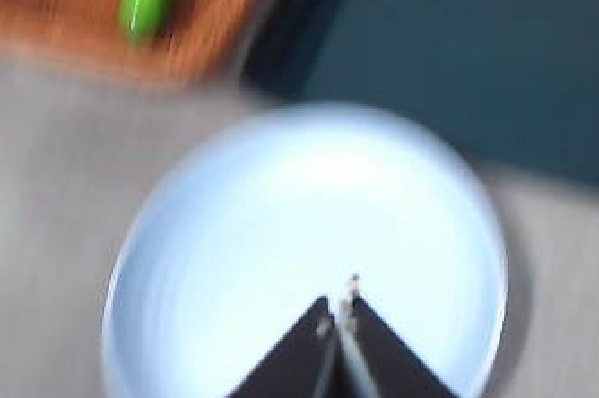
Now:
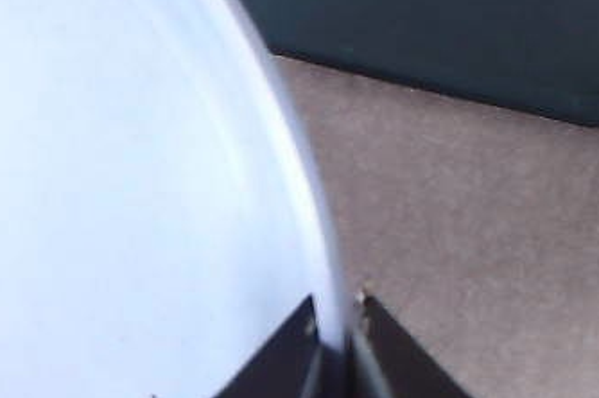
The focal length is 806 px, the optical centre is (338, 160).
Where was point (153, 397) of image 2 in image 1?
hidden
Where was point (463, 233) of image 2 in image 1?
[535, 307]
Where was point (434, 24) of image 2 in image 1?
[512, 121]
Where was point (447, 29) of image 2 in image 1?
[524, 126]
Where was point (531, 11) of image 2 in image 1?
out of view
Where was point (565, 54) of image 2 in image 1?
out of view
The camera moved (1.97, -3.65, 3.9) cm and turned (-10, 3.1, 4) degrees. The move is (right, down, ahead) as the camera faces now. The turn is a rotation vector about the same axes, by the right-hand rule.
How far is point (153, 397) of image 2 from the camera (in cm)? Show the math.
Match in image 1: hidden, so can't triangulate
Depth ≈ 16.7 cm
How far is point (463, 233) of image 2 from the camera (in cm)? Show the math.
Match in image 1: (535, 307)
Lens distortion: small
With the camera's turn undone = (535, 307) rotated by (10, -3.1, -4) degrees = (491, 152)
Shift in y = 152 − 233 = -81 px
Pixels from centre = 152 − 160 = -8 px
Depth = (focal length × move down − pixels from centre × move ahead) / shift = (806 × (-3.65) − (-8) × 3.9) / (-81) = (-2941.9 − (-31.2)) / (-81) = -2910.7 / (-81) = 35.9 cm
